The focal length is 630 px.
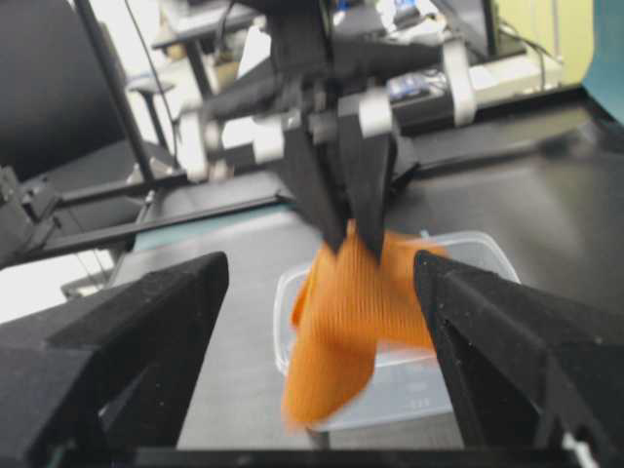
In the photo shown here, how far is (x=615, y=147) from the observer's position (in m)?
0.713

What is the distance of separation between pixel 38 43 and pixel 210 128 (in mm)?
1315

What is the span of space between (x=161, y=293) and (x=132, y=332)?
1.7 cm

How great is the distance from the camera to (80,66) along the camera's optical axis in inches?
58.04

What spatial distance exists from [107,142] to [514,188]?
4.019 feet

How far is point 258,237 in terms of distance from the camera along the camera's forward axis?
728 mm

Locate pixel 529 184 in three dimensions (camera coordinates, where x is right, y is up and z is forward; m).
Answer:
(0.243, 0.064, 0.694)

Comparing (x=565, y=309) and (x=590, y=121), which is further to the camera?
(x=590, y=121)

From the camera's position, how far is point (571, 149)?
0.734 m

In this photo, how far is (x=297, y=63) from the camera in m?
0.303

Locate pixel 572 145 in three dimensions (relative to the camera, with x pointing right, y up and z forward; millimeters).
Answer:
(309, 114, 740)

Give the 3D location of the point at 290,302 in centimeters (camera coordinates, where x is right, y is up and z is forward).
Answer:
(-1.5, -4.9, 51.9)

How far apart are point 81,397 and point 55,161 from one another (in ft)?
5.396

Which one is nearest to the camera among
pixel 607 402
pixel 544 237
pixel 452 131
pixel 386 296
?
pixel 607 402

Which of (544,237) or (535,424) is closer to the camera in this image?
(535,424)

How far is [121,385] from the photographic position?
94 mm

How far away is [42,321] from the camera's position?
96 millimetres

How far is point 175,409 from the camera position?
4.80 inches

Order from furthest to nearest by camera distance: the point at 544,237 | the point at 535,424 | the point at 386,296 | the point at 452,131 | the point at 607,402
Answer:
the point at 452,131
the point at 544,237
the point at 386,296
the point at 535,424
the point at 607,402

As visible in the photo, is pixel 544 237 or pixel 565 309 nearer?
pixel 565 309

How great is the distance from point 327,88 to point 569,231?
40.6cm

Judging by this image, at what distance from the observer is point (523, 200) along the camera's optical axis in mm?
671

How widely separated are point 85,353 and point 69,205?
0.880 metres
